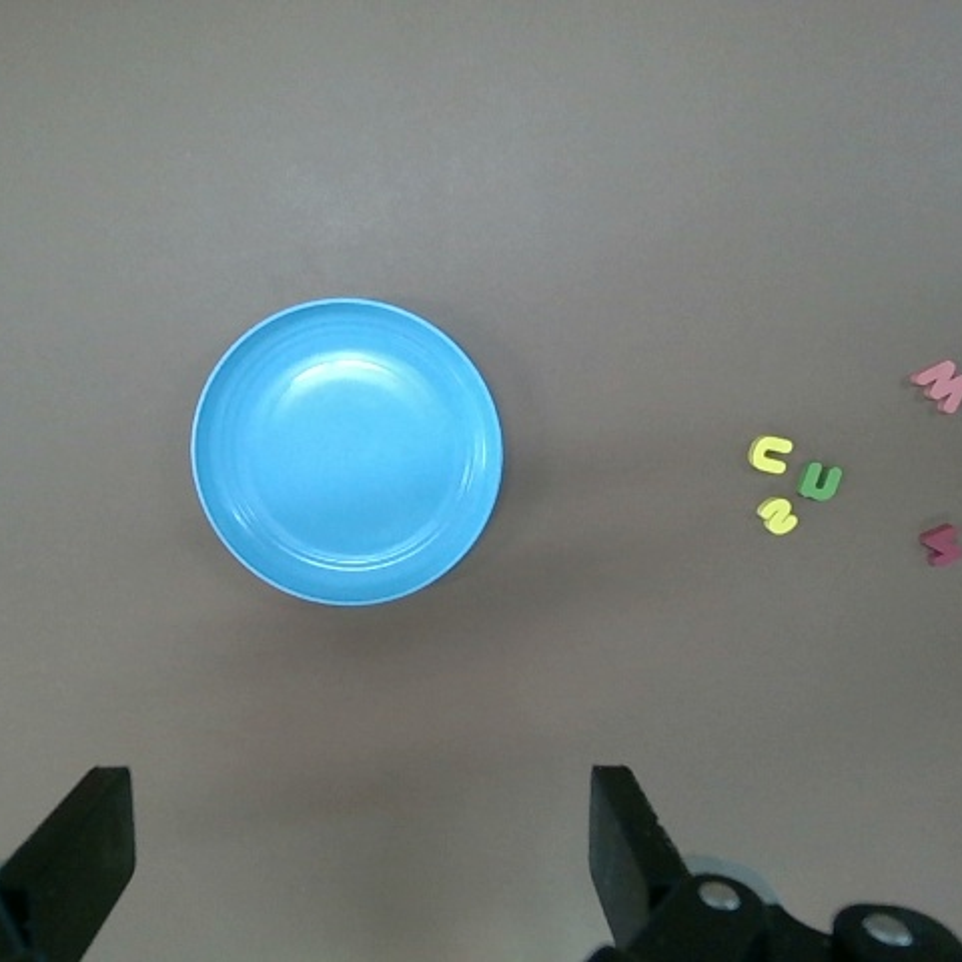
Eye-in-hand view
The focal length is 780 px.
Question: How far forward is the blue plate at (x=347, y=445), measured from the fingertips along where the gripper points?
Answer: about 14.0 inches

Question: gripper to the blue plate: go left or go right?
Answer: left

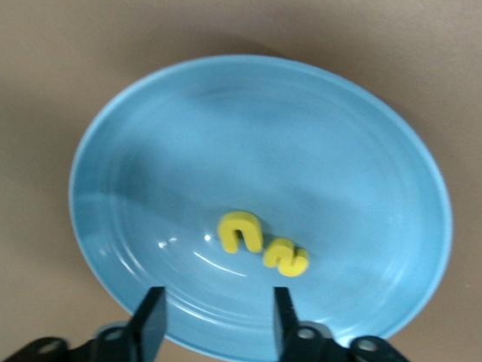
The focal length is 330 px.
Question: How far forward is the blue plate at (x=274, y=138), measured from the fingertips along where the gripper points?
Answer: about 0.4 inches

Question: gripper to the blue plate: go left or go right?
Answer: right

